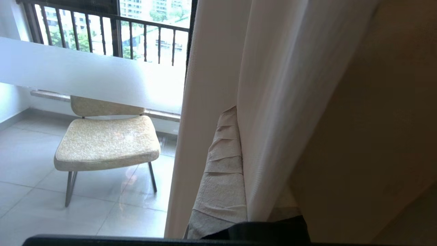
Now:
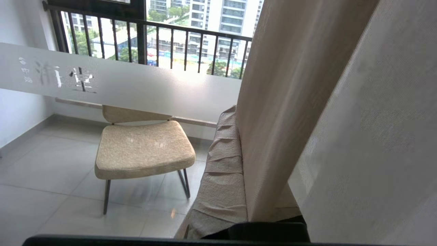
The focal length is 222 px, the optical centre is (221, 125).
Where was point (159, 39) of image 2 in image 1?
[133, 34]
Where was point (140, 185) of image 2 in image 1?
[108, 179]
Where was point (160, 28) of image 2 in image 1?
[133, 24]
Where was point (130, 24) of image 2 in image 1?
[104, 18]
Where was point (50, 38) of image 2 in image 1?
[23, 30]
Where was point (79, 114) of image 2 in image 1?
[55, 109]
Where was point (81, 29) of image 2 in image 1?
[54, 22]
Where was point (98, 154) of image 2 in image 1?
[60, 146]
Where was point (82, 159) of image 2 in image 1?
[53, 152]
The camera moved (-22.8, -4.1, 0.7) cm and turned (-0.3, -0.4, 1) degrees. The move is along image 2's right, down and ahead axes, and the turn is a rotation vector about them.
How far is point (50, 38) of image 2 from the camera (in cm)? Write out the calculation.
In image 1: (23, 30)
Lens distortion: small
Without the rotation = (23, 30) rotated by (0.3, 0.4, -1) degrees = (24, 33)
Disparity in x = 24 - 50 = -26 px
Pixels from centre = 24 - 221 = -197 px
Depth = (focal length × move right - pixels from centre × move ahead) / disparity = (222 × (-22.8) - (-197) × 0.7) / (-26) = (-5061.6 - (-137.9)) / (-26) = -4923.7 / (-26) = 189.4 cm
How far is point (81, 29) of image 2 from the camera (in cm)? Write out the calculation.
In image 1: (54, 22)
Lens distortion: small
Without the rotation = (54, 22) rotated by (0.3, 0.4, -1) degrees = (54, 24)
Disparity in x = 54 - 81 = -27 px
Pixels from centre = 54 - 221 = -167 px
Depth = (focal length × move right - pixels from centre × move ahead) / disparity = (222 × (-22.8) - (-167) × 0.7) / (-27) = (-5061.6 - (-116.9)) / (-27) = -4944.7 / (-27) = 183.1 cm
